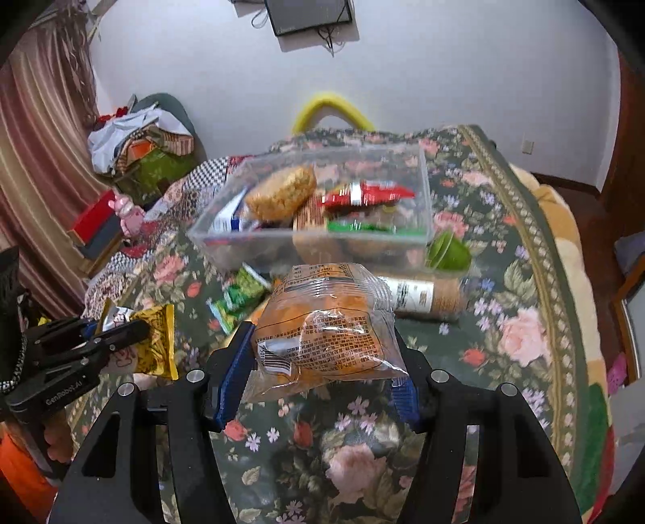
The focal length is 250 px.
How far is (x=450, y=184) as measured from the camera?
13.11 inches

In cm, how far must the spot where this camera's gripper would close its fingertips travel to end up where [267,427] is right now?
11.0

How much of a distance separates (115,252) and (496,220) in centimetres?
118.7

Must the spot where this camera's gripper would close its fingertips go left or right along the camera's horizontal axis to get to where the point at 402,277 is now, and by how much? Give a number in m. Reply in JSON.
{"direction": "right", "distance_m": 0.072}

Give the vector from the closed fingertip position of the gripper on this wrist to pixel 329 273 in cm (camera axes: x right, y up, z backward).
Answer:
(0.7, 3.4, -0.3)

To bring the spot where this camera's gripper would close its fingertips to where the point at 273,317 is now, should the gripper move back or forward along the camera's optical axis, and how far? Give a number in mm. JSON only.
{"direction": "back", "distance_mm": 19}

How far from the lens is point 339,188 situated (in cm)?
23.8

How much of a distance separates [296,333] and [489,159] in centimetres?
47.7

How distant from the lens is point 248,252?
26.2 cm

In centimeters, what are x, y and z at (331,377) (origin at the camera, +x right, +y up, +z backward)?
(0.7, -4.4, -9.3)

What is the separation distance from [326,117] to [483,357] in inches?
55.62

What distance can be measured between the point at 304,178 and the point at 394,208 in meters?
0.100

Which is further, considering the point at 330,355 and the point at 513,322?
the point at 513,322

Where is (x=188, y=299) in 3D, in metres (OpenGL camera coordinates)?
(-0.175, -0.044, -0.313)

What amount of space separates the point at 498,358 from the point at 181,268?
1.356 feet

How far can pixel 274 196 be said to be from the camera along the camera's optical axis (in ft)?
0.757

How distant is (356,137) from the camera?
622mm

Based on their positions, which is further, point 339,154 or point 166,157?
point 166,157

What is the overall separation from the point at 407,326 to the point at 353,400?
0.262 ft

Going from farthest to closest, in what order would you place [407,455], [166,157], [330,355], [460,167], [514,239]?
[166,157]
[460,167]
[514,239]
[407,455]
[330,355]

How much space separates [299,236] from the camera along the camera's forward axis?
21.5cm

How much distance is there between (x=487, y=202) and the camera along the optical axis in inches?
10.99

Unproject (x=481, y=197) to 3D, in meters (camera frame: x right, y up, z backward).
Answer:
(0.238, 0.101, -0.290)

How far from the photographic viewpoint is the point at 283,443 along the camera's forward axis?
0.522 feet

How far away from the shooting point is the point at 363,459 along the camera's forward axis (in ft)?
0.457

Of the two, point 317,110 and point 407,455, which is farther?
point 317,110

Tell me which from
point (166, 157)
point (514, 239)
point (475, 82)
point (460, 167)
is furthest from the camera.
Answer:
point (166, 157)
